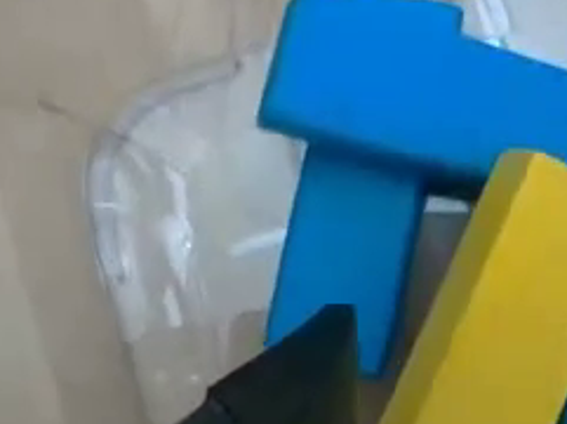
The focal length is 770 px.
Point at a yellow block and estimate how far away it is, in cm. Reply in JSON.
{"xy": [492, 363], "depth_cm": 13.1}
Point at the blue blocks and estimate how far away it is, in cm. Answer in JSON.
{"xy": [443, 107], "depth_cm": 13.8}
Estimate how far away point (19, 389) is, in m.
0.171
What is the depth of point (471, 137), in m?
0.139
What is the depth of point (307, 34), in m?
0.136
